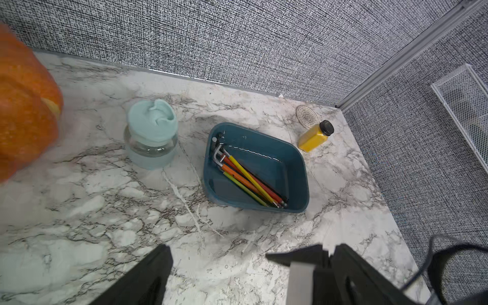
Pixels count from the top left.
Q: How wide does the hand have to open to take the mint-green domed container in centimeters? No need to be exact. Digits only.
A: 8
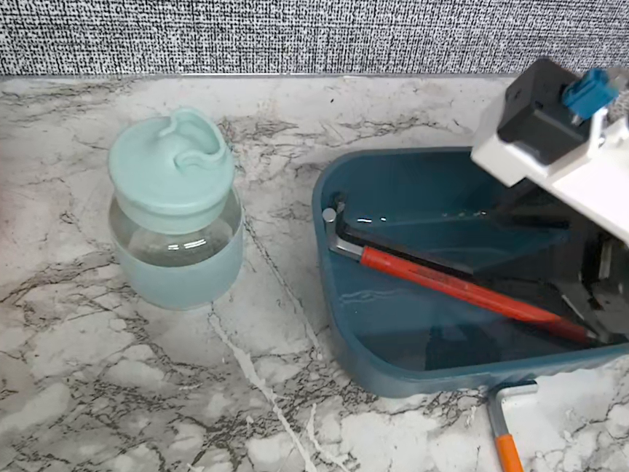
Q: How wide does the hand have to open to take the pale teal lid in centimeters? No need to be exact. Digits only.
A: 6
